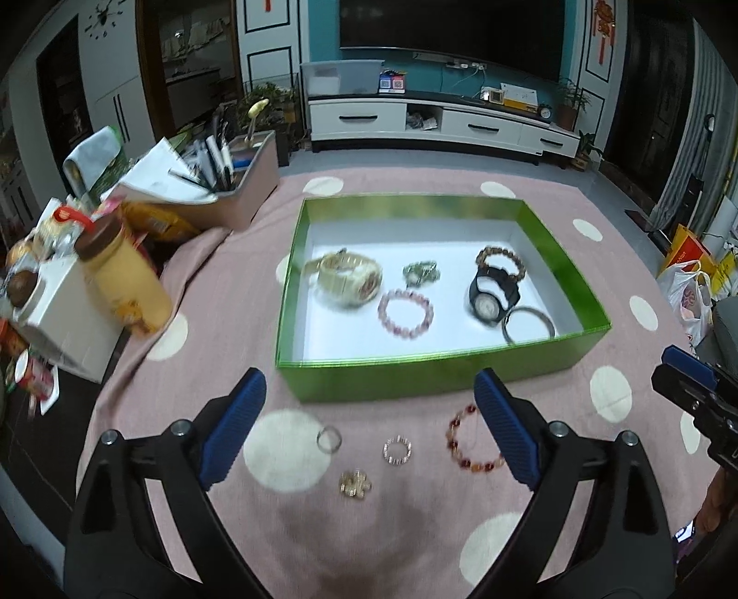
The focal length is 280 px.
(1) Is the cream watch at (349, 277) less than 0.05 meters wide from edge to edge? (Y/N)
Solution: N
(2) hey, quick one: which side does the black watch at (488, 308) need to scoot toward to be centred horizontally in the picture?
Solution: Left
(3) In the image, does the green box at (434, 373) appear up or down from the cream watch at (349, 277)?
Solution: Down
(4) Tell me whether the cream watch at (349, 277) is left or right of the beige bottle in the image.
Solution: Right
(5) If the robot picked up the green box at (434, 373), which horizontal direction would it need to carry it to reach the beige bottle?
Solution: Left
